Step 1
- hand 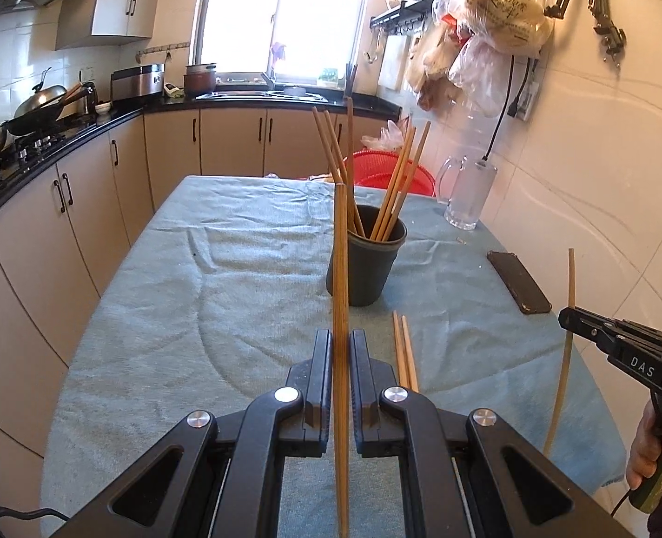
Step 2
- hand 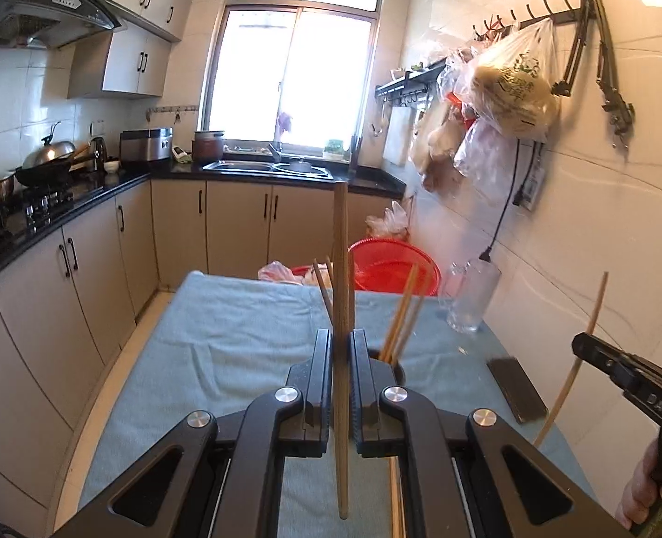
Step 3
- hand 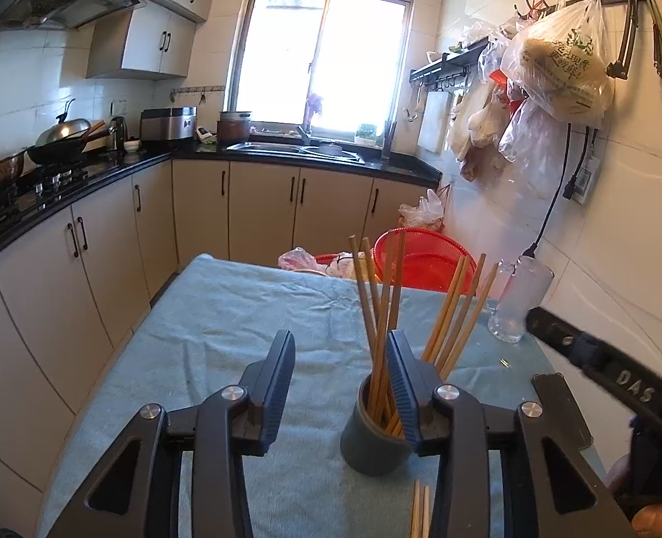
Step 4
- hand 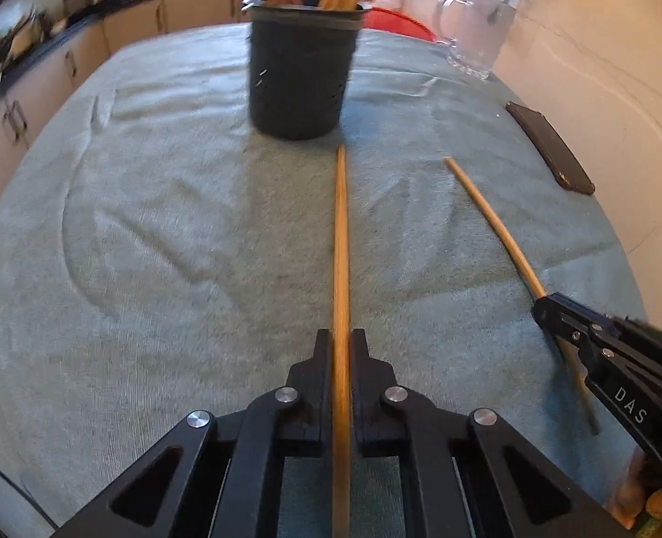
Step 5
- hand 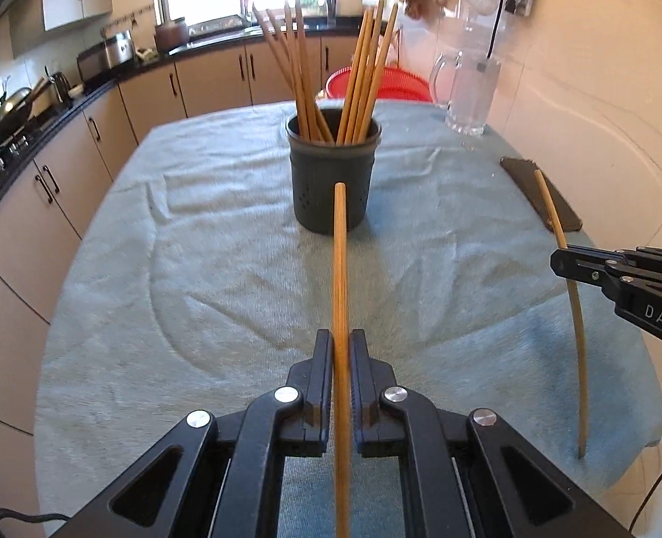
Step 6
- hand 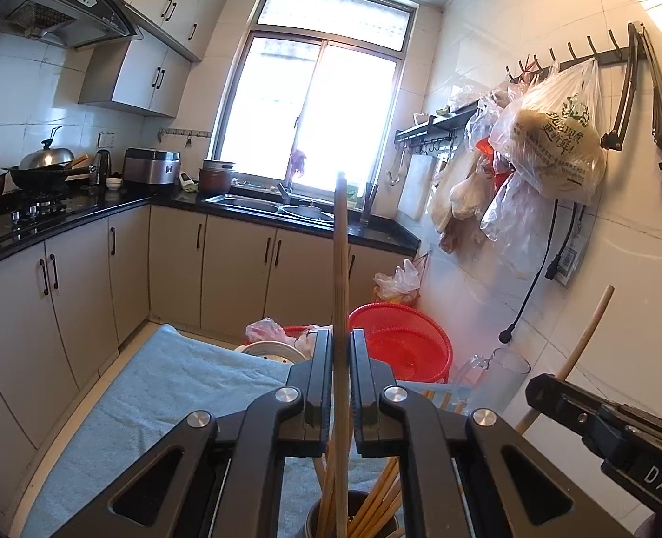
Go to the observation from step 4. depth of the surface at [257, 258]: 5.7 inches
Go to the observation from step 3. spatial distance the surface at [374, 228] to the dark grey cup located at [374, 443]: 52.8 inches
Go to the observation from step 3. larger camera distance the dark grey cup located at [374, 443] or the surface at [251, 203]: the surface at [251, 203]
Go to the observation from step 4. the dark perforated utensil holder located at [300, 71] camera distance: 5.7 inches
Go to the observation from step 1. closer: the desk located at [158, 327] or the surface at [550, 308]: the desk located at [158, 327]
